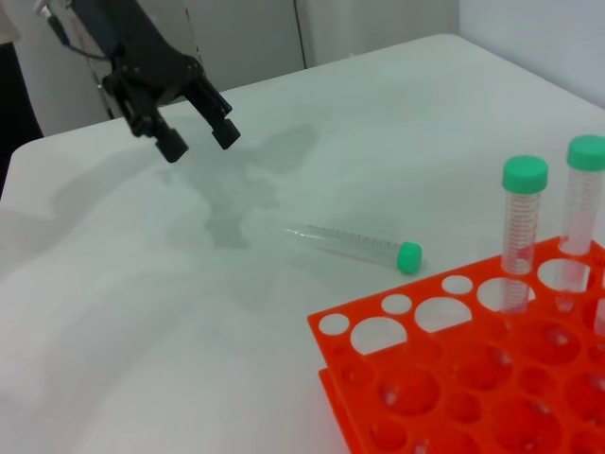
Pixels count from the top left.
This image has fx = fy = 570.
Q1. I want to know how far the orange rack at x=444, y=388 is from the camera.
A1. 26.4 centimeters

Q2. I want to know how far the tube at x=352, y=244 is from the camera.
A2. 46.7 centimeters

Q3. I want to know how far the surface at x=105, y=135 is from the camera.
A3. 70.2 centimeters

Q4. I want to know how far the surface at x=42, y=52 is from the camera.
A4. 165.4 centimeters

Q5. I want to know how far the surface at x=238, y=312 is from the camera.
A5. 42.4 centimeters

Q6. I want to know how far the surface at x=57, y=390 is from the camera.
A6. 38.7 centimeters

